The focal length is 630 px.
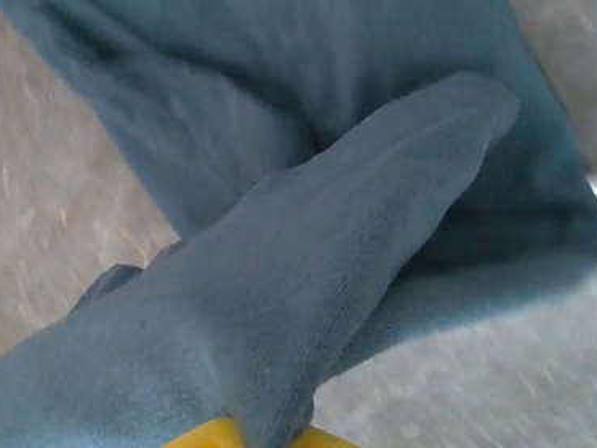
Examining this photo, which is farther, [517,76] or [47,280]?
[47,280]

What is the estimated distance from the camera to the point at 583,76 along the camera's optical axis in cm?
21.9

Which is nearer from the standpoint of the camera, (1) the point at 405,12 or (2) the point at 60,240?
(1) the point at 405,12

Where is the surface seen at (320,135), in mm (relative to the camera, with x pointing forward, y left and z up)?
(262, -9, 37)

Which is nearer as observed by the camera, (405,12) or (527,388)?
(405,12)

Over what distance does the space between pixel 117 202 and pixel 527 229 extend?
24.0 cm

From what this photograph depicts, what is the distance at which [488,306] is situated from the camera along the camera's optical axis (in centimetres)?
22.6

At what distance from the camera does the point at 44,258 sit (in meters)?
0.455

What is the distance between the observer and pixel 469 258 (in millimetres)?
238

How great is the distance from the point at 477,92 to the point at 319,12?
70 millimetres

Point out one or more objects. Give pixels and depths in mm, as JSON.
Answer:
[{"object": "t-shirt", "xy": [276, 42], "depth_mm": 255}]

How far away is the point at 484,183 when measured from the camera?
0.241 m

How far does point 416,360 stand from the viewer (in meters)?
0.335

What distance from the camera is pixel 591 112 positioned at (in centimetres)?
22.5

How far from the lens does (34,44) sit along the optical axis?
307mm

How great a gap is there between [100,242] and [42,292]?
110 millimetres

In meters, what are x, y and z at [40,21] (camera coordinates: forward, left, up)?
(0.294, 0.125, 0.098)

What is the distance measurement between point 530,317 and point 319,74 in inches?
5.66
